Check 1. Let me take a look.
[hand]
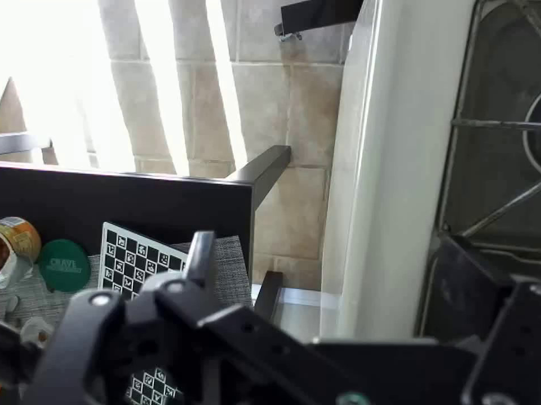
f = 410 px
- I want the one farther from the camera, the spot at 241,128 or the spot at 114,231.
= spot at 241,128
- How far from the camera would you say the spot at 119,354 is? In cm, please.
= 10.8
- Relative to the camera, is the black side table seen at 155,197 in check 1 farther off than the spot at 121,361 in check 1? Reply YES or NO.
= YES
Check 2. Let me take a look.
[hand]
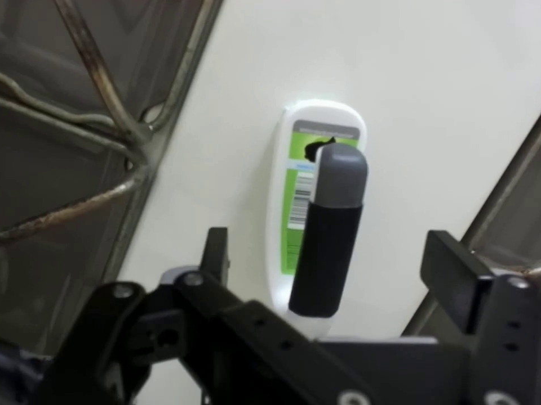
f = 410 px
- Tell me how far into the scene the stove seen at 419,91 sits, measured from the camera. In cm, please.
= 20.6
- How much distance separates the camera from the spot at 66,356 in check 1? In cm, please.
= 8.5
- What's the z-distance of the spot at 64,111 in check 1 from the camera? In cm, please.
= 158.0
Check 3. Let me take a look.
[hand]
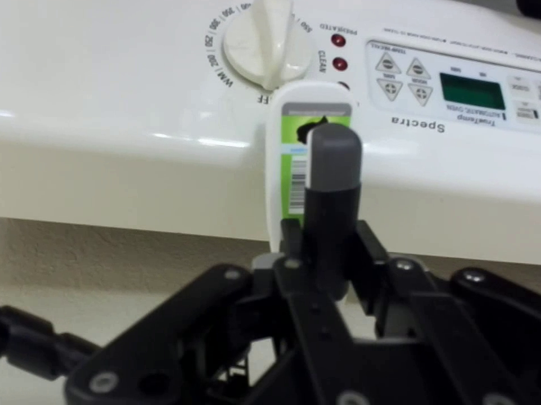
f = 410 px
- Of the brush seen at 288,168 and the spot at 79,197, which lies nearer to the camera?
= brush seen at 288,168
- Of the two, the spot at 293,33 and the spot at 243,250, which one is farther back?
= spot at 243,250
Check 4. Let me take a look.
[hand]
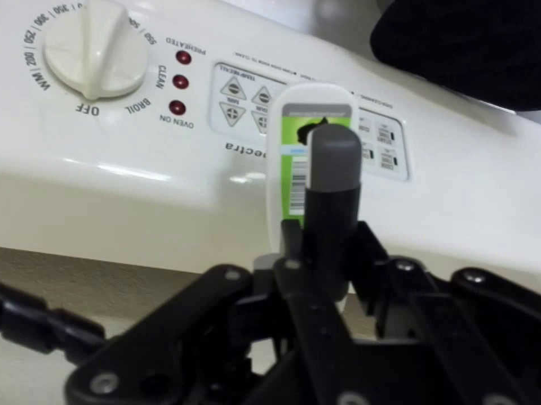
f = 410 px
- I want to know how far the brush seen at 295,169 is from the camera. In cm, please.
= 17.2
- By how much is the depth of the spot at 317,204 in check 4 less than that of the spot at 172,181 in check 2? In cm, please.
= 5.7
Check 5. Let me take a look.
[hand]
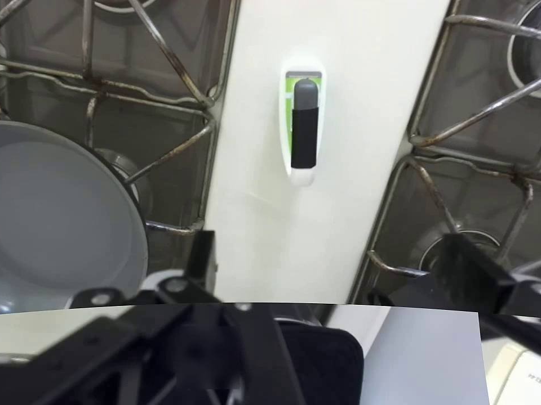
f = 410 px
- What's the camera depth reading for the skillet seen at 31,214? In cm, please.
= 37.8
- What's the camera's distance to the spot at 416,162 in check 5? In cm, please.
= 37.6
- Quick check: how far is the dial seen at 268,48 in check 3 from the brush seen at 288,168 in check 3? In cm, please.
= 7.6
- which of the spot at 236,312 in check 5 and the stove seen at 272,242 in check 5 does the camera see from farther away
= stove seen at 272,242 in check 5
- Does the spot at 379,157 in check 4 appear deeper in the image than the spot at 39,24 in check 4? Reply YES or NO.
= YES
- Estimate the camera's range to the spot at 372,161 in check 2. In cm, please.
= 21.4
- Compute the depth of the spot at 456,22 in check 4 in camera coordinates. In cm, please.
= 28.7
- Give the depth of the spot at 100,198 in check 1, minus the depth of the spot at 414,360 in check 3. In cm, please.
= 50.0
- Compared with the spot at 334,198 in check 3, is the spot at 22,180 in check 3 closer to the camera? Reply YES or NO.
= NO
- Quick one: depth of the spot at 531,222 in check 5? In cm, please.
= 42.7
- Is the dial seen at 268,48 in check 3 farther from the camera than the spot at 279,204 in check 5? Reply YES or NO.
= NO
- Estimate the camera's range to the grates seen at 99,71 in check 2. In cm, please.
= 15.3
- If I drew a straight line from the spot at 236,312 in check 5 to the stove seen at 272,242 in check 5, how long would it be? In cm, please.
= 33.2
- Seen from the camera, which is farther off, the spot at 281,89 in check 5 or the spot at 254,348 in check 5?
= spot at 281,89 in check 5
